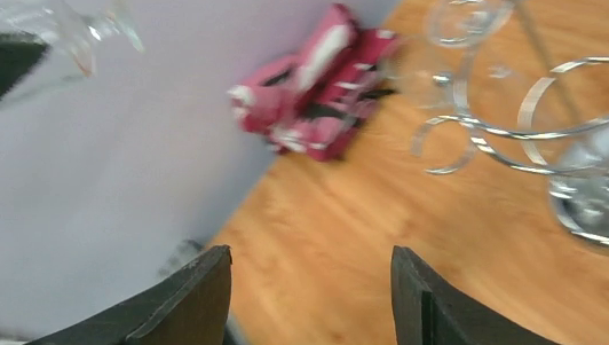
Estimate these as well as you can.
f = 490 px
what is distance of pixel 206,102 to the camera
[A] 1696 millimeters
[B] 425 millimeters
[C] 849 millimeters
[C]

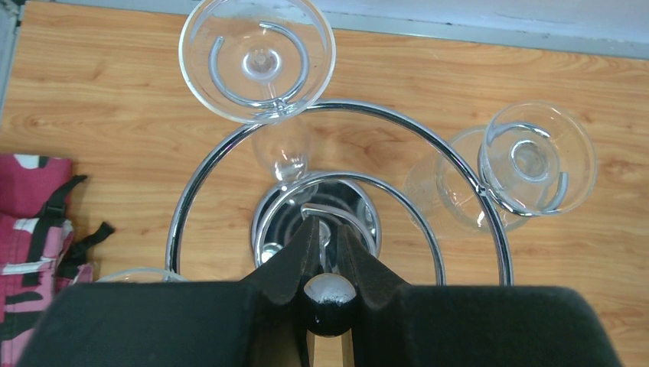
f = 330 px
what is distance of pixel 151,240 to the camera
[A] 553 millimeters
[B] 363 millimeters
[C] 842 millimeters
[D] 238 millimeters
[B]

